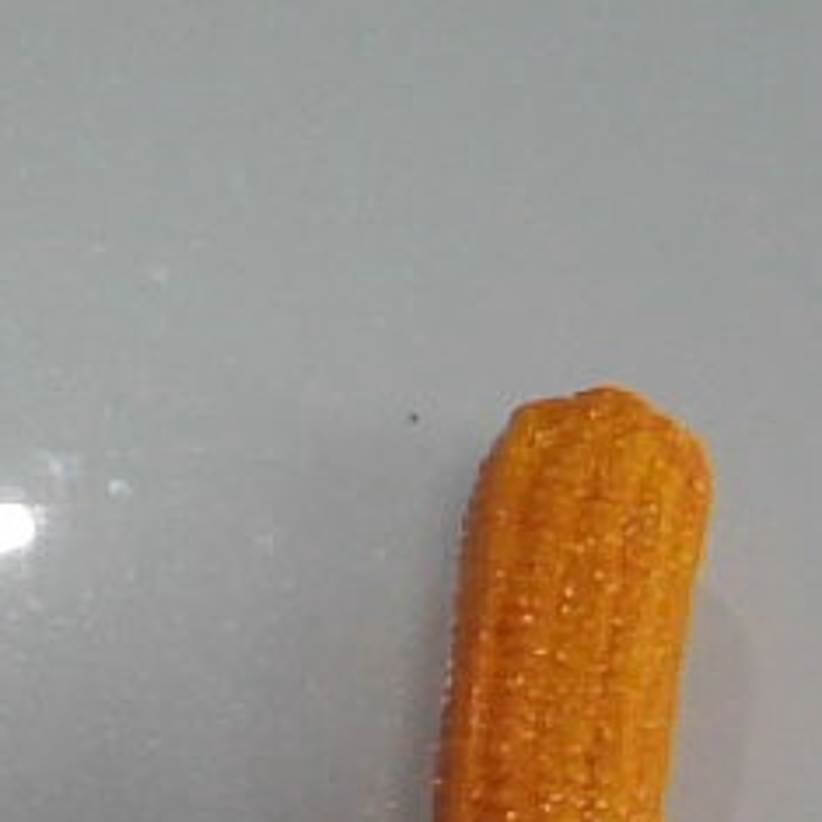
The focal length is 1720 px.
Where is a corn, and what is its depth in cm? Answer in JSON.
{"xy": [582, 540], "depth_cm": 32.0}
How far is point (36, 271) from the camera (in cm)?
41.0
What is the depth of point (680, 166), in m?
0.410
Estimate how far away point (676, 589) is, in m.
0.321
